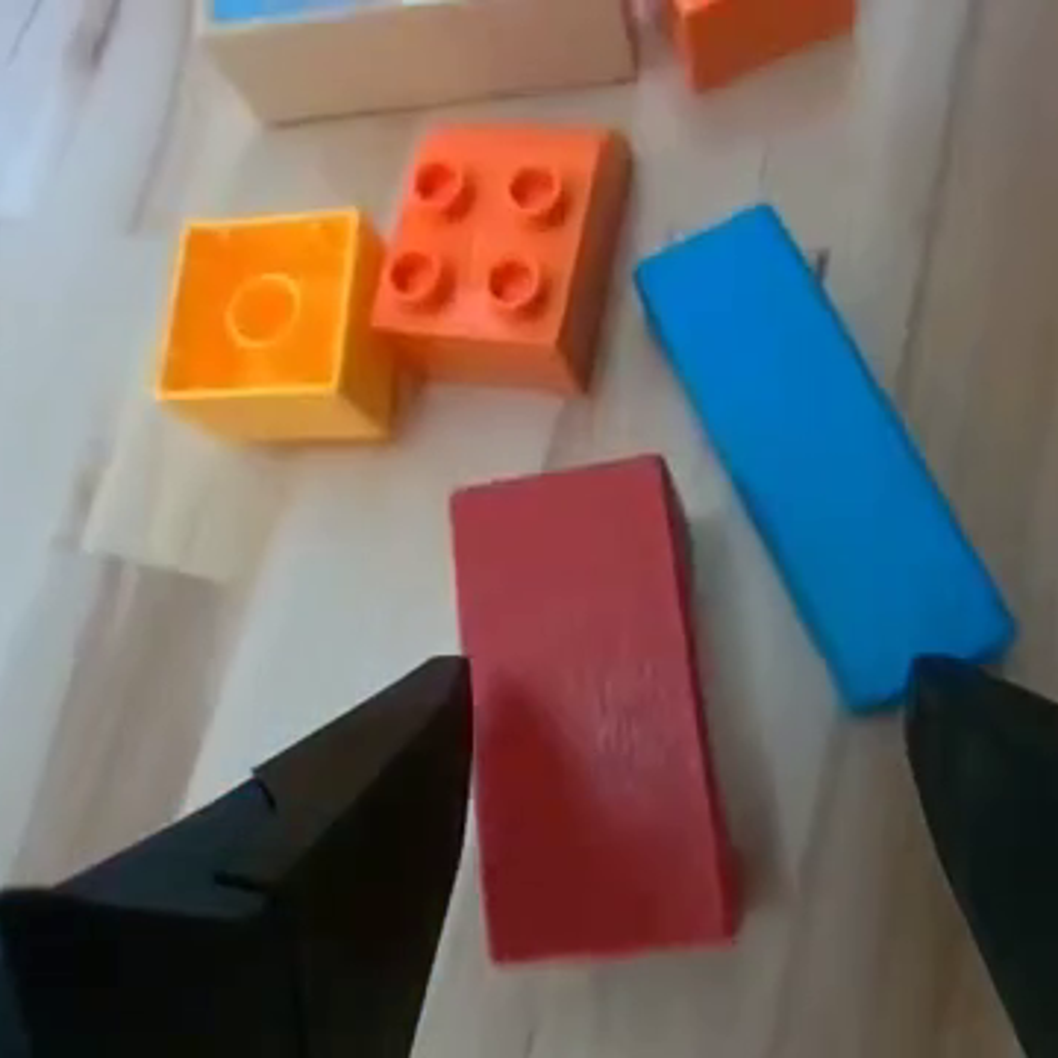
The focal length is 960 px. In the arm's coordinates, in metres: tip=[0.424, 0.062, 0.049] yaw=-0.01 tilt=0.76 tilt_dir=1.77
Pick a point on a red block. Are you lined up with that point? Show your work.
Red block: pixel (606, 880)
Spot straight below the gripper: (693, 714)
Gap right in the image ≈ -0.012 m
Gap up in the image ≈ -0.019 m
Image right, in the arm's axes = (cos(yaw), sin(yaw)) = (cos(-0.01), sin(-0.01)) = (1.000, -0.010)
Image up, in the arm's axes = (-sin(yaw), cos(yaw)) = (0.010, 1.000)
Move = gap right * image right + gap up * image up = -0.012 * (1.000, -0.010) + (-0.019) * (0.010, 1.000) = (-0.012, -0.019) m
New position = tip + move = (0.424, 0.062) + (-0.012, -0.019) = (0.412, 0.043) m
Distance to move = sqrt((-0.012)^2 + (-0.019)^2) = 0.022 m
Lined up (within 0.02 m)? 0.022 >= 0.02, so no
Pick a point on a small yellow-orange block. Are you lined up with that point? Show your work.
Small yellow-orange block: pixel (274, 357)
Spot straight below the gripper: (693, 714)
Gap right in the image ≈ -0.065 m
Gap up in the image ≈ 0.059 m
Image right, in the arm's axes = (cos(yaw), sin(yaw)) = (cos(-0.01), sin(-0.01)) = (1.000, -0.010)
Image up, in the arm's axes = (-sin(yaw), cos(yaw)) = (0.010, 1.000)
Move = gap right * image right + gap up * image up = -0.065 * (1.000, -0.010) + 0.059 * (0.010, 1.000) = (-0.064, 0.060) m
New position = tip + move = (0.424, 0.062) + (-0.064, 0.060) = (0.360, 0.122) m
Distance to move = sqrt((-0.064)^2 + 0.060^2) = 0.088 m
Lined up (within 0.02 m)? 0.088 >= 0.02, so no
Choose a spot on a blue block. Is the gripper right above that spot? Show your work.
Blue block: pixel (847, 509)
Spot straight below the gripper: (693, 714)
Gap right in the image ≈ 0.021 m
Gap up in the image ≈ 0.030 m
Image right, in the arm's axes = (cos(yaw), sin(yaw)) = (cos(-0.01), sin(-0.01)) = (1.000, -0.010)
Image up, in the arm's axes = (-sin(yaw), cos(yaw)) = (0.010, 1.000)
Move = gap right * image right + gap up * image up = 0.021 * (1.000, -0.010) + 0.030 * (0.010, 1.000) = (0.021, 0.030) m
New position = tip + move = (0.424, 0.062) + (0.021, 0.030) = (0.445, 0.092) m
Distance to move = sqrt(0.021^2 + 0.030^2) = 0.037 m
Lined up (within 0.02 m)? 0.037 >= 0.02, so no
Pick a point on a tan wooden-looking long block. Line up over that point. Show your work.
Tan wooden-looking long block: pixel (392, 57)
Spot straight below the gripper: (693, 714)
Gap right in the image ≈ -0.050 m
Gap up in the image ≈ 0.123 m
Image right, in the arm's axes = (cos(yaw), sin(yaw)) = (cos(-0.01), sin(-0.01)) = (1.000, -0.010)
Image up, in the arm's axes = (-sin(yaw), cos(yaw)) = (0.010, 1.000)
Move = gap right * image right + gap up * image up = -0.050 * (1.000, -0.010) + 0.123 * (0.010, 1.000) = (-0.049, 0.123) m
New position = tip + move = (0.424, 0.062) + (-0.049, 0.123) = (0.375, 0.185) m
Distance to move = sqrt((-0.049)^2 + 0.123^2) = 0.132 m
Lined up before the move (within 0.02 m)? 0.132 >= 0.02, so no
